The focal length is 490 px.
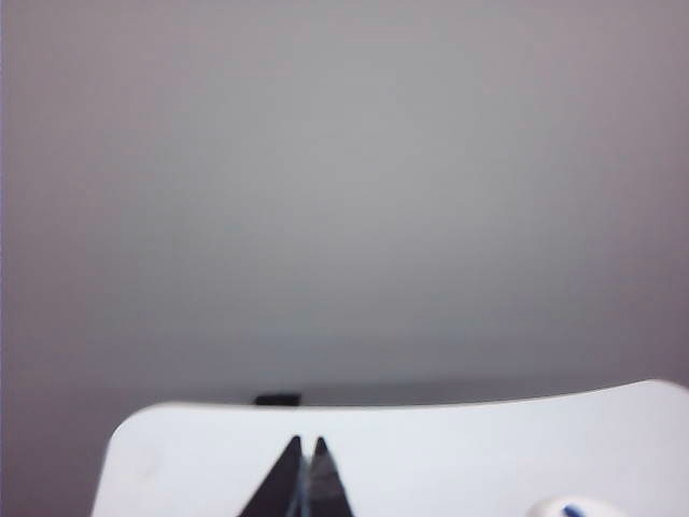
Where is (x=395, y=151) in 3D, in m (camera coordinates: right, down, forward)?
(0.067, -0.174, 0.781)

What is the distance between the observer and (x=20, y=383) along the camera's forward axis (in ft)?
2.72

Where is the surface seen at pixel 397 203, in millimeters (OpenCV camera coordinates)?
(75, -96, 823)

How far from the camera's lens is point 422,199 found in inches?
32.70

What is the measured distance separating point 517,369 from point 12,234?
0.96 m

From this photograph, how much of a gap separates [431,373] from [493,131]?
1.631 feet

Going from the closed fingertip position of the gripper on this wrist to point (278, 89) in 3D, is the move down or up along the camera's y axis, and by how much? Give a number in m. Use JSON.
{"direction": "up", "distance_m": 0.281}

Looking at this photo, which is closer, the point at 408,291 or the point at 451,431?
the point at 451,431

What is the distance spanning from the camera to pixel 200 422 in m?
0.49

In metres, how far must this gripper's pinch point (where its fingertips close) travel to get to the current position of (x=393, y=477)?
0.41

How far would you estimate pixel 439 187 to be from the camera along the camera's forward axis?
827mm

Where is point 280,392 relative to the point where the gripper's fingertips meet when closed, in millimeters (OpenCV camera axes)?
(-134, 222, 862)

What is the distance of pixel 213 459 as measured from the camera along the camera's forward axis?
45.7 centimetres

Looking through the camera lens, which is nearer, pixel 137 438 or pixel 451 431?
pixel 137 438

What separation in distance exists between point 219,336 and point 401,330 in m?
0.34

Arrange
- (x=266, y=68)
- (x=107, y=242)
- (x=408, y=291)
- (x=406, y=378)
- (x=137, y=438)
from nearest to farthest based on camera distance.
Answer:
(x=137, y=438) → (x=266, y=68) → (x=107, y=242) → (x=408, y=291) → (x=406, y=378)

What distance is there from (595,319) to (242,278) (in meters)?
0.74

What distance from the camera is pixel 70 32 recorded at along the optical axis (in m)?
0.61

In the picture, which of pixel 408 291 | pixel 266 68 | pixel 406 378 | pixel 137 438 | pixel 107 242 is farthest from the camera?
pixel 406 378

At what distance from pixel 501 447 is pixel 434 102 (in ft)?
1.65

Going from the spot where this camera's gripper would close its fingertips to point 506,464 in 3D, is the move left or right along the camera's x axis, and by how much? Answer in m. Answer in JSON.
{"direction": "right", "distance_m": 0.166}

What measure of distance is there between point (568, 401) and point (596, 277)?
0.45m

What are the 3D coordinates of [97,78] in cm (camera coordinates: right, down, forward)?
(-33.6, -23.9, 64.5)

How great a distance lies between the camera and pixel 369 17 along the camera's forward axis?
2.242ft

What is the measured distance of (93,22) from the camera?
24.20 inches

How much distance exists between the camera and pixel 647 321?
1.07 m

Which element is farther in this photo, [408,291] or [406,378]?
[406,378]
